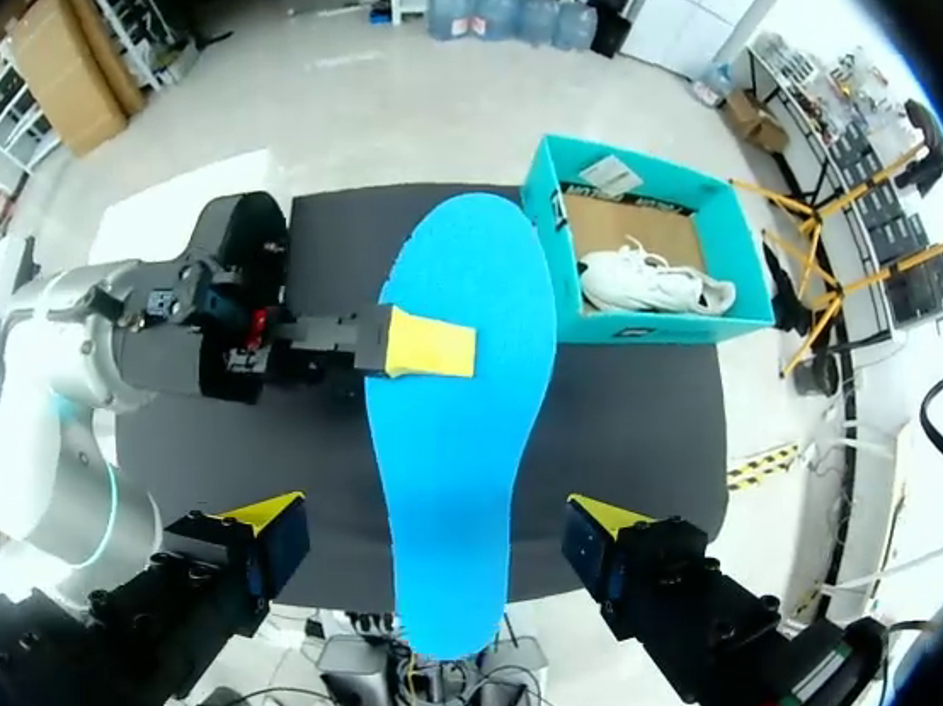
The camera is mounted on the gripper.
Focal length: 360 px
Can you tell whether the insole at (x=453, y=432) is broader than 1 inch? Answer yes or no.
yes
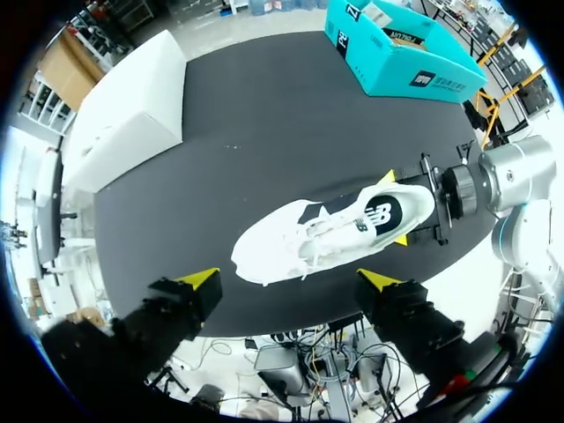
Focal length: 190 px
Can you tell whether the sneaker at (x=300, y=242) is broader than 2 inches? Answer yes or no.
yes
